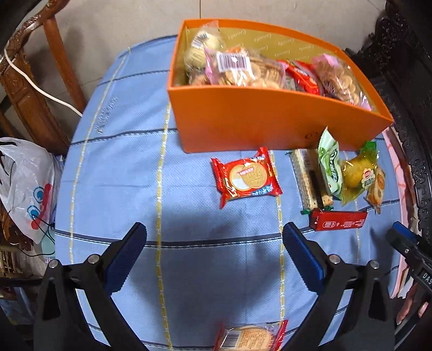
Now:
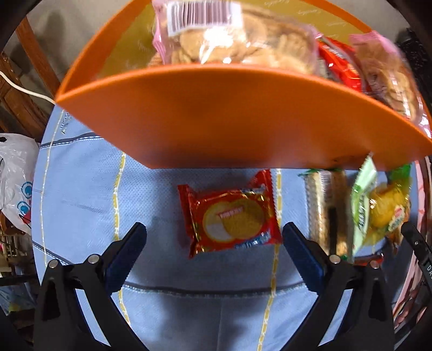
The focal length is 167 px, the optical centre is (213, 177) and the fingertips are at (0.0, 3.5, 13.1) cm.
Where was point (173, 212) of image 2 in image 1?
[205, 179]
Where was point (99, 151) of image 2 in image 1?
[140, 144]
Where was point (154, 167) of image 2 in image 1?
[190, 150]
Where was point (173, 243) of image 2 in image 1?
[206, 201]
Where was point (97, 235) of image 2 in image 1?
[139, 205]
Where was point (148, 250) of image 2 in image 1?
[187, 210]
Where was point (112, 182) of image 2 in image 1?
[155, 164]
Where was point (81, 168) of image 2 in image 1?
[122, 157]
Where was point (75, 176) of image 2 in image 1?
[117, 164]
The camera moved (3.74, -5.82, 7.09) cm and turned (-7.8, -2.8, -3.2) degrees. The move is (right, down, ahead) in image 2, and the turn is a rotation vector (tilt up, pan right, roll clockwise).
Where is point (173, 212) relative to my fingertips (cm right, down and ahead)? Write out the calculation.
Match in image 1: (205, 179)
Lens distortion: small
Corrected for the turn = (205, 179) rotated by (7.8, 2.8, 3.2) degrees = (214, 156)
Disparity in y = 156 - 212 = -56 px
Pixels from centre = 156 - 177 = -21 px
Depth = (focal length * move down - pixels from centre * move ahead) / disparity = (167 * (-5.82) - (-21) * 7.09) / (-56) = (-971.94 - (-148.89)) / (-56) = -823.05 / (-56) = 14.7 cm
Right of the camera = (x - centre x) * depth / focal length = (173 - 213) * 14.7 / 167 = -3.5 cm
Down from the camera = (y - centre y) * depth / focal length = (212 - 177) * 14.7 / 167 = 3.1 cm
Offset = (right, down, depth) - fingertips = (-3.5, 3.1, 14.7) - (0.0, 3.5, 13.1) = (-3.5, -0.4, 1.6) cm
Between the fingers? no
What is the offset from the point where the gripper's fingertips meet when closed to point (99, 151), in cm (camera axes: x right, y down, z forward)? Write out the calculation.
Match in image 1: (140, 144)
Lens distortion: too large to triangulate
Estimated depth ~ 15.8 cm
Right of the camera ~ -13.0 cm
Down from the camera ~ -3.0 cm
Offset = (right, down, depth) - fingertips = (-13.0, -3.0, 15.8) - (0.0, 3.5, 13.1) = (-13.0, -6.5, 2.7) cm
Between the fingers? no
